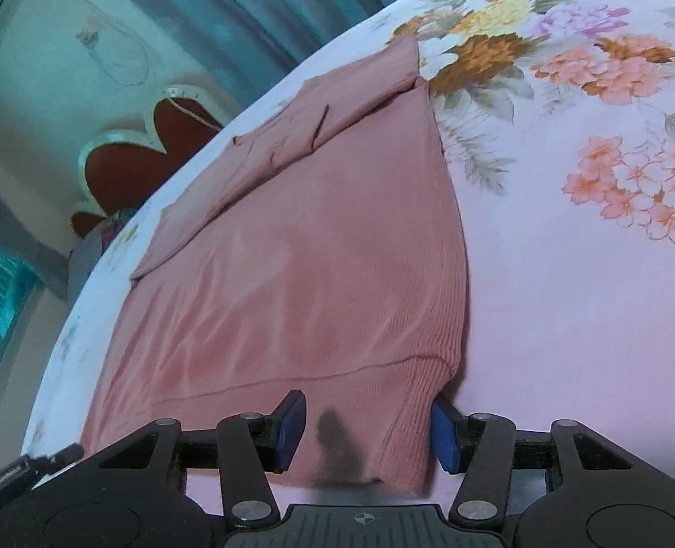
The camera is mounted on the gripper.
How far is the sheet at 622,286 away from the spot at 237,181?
That's roughly 408 millimetres.
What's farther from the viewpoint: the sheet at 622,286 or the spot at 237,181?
The more distant is the spot at 237,181.
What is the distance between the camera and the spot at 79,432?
Roughly 404 millimetres.
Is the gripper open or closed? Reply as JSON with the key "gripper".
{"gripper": "open"}
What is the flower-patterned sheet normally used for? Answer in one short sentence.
It is used to cover a bed or mattress.
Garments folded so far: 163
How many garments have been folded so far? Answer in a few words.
163 garments
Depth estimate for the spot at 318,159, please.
I'd estimate 342 millimetres.
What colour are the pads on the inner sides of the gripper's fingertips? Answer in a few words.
Dark blue.
